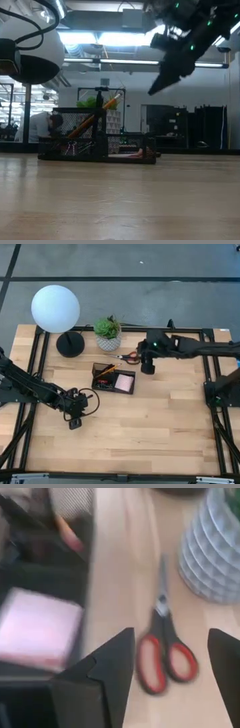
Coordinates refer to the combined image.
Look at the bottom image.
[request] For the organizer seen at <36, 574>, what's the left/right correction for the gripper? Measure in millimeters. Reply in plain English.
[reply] With respect to the gripper tips, the lateral displacement of the organizer seen at <36, 574> is 146 millimeters left.
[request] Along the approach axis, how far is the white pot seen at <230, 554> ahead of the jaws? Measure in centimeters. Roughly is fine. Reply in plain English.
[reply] The forward offset of the white pot seen at <230, 554> from the gripper's fingertips along the tool axis is 13 centimeters.
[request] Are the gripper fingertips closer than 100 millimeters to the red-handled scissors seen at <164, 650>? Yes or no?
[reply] no
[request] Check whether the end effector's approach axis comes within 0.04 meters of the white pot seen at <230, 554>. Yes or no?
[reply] no
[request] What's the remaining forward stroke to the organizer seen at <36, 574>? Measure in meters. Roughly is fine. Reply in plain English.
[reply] The gripper's remaining advance to be level with the organizer seen at <36, 574> is 0.16 meters.
